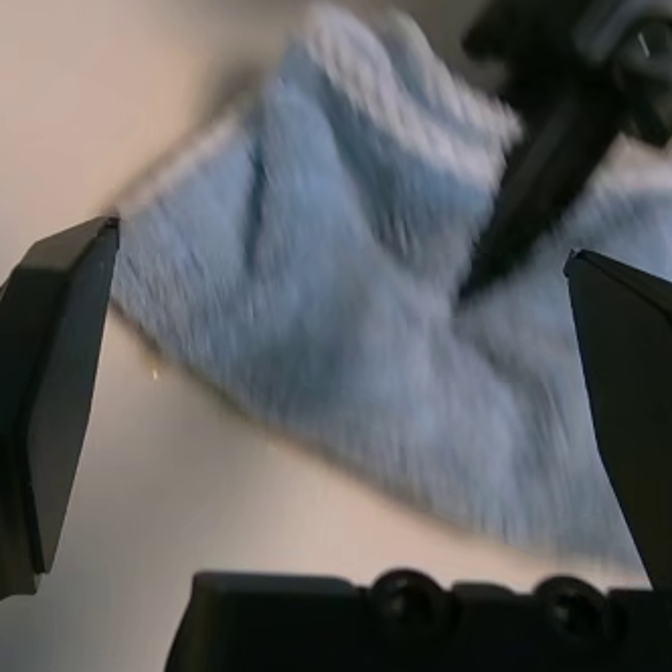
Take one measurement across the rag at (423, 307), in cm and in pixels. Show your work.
Actual size ≈ 9.1 cm
Opposite edges: (337, 462), (505, 162)
Apparent size = sqrt((505 - 337)^2 + (462 - 162)^2) = 344 px
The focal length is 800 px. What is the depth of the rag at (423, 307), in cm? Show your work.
Depth = focal length * actual size / apparent size = 800 * 9.1 / 344 = 21.2 cm
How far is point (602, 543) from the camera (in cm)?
20.1
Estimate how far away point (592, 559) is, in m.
0.20
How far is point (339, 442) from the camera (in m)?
0.20
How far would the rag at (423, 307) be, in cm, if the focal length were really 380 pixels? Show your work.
Depth = focal length * actual size / apparent size = 380 * 9.1 / 344 = 10.1 cm
